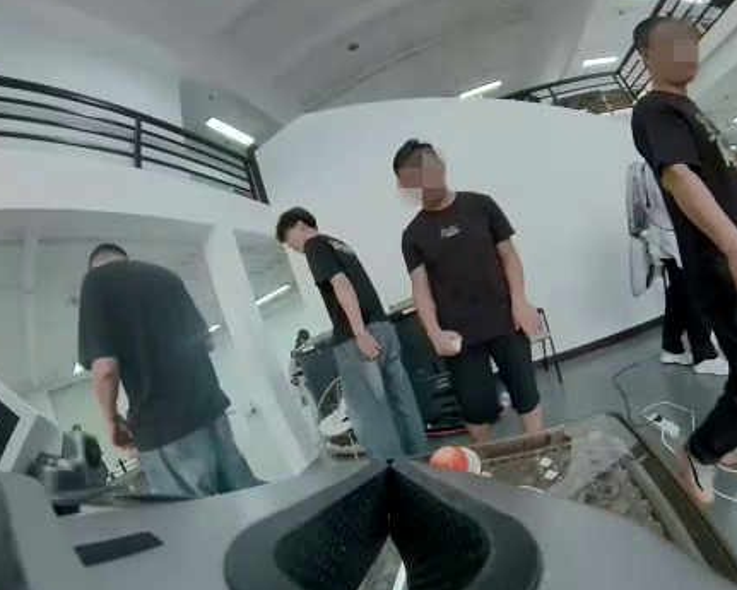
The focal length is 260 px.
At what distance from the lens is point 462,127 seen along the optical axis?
2.244 m

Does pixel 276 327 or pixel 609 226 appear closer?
pixel 609 226

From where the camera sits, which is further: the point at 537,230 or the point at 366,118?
the point at 366,118

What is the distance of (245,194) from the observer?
10.033 ft

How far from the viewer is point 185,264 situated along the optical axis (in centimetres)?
287.3

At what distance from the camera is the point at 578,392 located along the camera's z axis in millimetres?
1416

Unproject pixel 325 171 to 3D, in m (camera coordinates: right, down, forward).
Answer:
(-0.466, -1.331, 2.717)

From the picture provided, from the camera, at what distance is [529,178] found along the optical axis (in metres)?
2.059

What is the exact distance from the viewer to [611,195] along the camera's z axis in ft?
5.920

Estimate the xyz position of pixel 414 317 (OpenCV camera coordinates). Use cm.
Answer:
(31.6, 14.9, 174.7)

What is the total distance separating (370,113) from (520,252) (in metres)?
2.077

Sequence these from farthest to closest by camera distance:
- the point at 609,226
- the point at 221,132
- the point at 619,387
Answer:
1. the point at 221,132
2. the point at 609,226
3. the point at 619,387

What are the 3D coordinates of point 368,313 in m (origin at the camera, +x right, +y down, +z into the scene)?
(-0.001, 0.097, 1.345)

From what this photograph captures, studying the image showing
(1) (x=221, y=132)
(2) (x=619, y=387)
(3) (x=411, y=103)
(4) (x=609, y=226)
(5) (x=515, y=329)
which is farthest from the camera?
(1) (x=221, y=132)

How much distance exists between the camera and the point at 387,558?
0.969ft

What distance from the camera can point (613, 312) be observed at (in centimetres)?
180.8

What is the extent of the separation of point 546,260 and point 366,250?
1.682m

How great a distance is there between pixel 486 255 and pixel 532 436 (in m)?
0.730

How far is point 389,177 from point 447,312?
6.199 ft

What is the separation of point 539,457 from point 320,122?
338.7 centimetres

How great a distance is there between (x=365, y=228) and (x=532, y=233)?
1571 millimetres

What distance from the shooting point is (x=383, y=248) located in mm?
2515

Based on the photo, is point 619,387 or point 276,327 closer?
point 619,387
